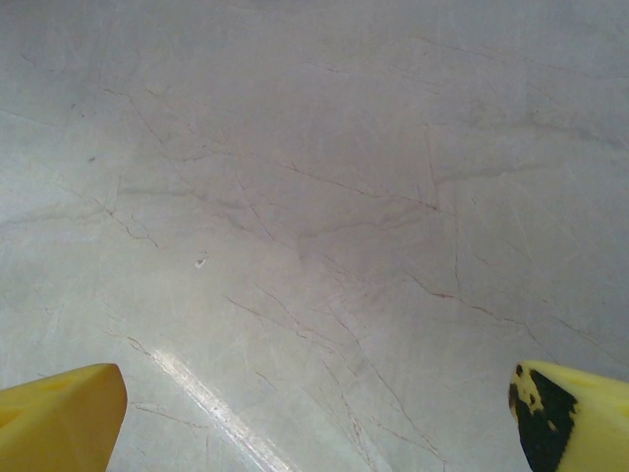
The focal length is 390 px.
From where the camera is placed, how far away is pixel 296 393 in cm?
23.2

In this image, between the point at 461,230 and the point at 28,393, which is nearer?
the point at 28,393

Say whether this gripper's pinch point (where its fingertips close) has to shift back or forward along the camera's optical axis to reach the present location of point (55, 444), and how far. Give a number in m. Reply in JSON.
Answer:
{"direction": "back", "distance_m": 0.023}

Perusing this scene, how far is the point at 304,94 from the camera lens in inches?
11.06

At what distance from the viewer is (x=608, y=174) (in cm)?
22.1

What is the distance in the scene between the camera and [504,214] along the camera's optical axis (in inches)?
9.03

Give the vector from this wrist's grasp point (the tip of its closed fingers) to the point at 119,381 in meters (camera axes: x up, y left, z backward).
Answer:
(0.001, 0.047, 0.002)

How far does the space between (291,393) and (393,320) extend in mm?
76

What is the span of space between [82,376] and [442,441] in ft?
0.635

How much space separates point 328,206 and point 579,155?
15.3 centimetres

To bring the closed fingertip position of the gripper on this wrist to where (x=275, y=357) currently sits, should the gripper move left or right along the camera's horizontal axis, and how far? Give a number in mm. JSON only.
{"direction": "left", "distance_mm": 23}

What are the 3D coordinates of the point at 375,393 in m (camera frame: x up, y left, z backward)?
(-0.090, -0.038, -0.222)

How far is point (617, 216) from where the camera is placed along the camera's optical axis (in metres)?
0.215

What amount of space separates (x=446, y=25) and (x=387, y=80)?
0.187ft

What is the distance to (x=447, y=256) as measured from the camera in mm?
231

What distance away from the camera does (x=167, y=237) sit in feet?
0.913

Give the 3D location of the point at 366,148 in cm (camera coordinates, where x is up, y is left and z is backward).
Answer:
(5.9, -3.8, -26.0)

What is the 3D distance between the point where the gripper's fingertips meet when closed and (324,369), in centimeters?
14.6

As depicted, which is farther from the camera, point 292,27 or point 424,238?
point 292,27

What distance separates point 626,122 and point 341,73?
179mm

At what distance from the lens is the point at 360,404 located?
8.77 inches

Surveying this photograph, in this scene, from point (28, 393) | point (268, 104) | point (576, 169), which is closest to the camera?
point (28, 393)

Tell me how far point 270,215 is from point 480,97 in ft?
0.518

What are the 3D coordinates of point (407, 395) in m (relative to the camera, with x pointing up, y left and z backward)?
(-0.090, -0.055, -0.218)

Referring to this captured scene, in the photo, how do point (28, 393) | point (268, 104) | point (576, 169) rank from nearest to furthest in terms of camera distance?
point (28, 393)
point (576, 169)
point (268, 104)

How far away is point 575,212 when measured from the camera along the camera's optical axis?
0.221 meters
